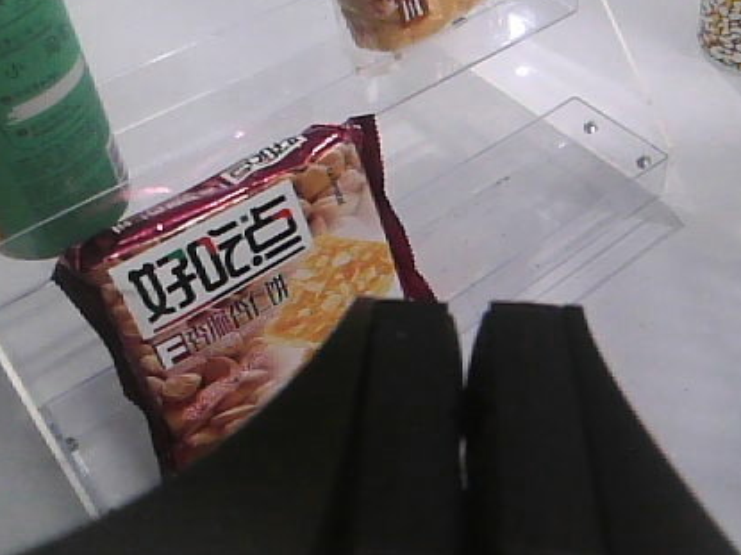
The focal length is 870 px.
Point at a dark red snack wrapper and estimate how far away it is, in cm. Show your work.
Pixel: (215, 289)
Opposite edges: (116, 365), (391, 209)
Apparent size = sqrt((391 - 116)**2 + (365 - 209)**2) = 316 px
True size ~ 13.5 cm
Distance = focal length * true size / apparent size = 870 * 13.5 / 316 = 37.2 cm
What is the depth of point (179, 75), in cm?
63.5
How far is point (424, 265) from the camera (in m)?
0.50
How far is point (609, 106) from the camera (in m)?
0.60
